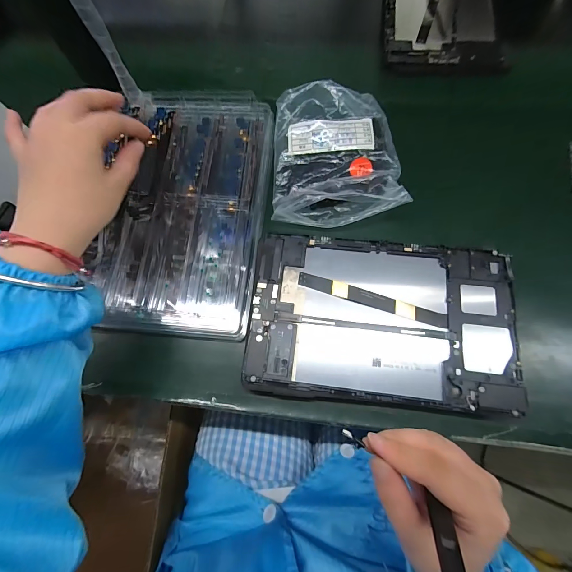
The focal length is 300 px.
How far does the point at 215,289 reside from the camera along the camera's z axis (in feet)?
0.959

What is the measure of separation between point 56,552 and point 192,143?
14.39 inches

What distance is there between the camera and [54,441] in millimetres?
206

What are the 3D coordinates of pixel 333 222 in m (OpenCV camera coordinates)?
(0.052, -0.071, 0.335)

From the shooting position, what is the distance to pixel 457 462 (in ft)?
0.583

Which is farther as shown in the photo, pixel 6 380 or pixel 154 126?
pixel 154 126

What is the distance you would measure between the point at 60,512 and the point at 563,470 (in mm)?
1193

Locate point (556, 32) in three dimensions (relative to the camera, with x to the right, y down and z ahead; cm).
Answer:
(68.0, -63.7, 76.0)

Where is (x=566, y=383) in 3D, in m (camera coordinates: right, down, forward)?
(0.257, 0.089, 0.277)

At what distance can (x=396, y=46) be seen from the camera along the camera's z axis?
40.5cm

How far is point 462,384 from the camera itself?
256mm

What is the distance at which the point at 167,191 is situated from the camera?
1.057 feet

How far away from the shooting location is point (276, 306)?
0.287 m

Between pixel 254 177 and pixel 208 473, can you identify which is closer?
pixel 254 177

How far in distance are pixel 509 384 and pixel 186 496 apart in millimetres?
437

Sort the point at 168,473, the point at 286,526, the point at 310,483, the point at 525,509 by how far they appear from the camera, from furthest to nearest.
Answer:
the point at 525,509
the point at 168,473
the point at 310,483
the point at 286,526

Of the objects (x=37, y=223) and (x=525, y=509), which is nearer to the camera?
(x=37, y=223)

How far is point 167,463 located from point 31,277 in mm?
368

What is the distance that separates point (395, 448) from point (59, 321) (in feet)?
0.746

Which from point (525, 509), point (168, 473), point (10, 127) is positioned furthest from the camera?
point (525, 509)

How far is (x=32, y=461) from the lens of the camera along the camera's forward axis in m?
0.195

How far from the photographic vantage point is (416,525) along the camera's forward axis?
0.170 meters

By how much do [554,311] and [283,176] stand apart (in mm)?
310
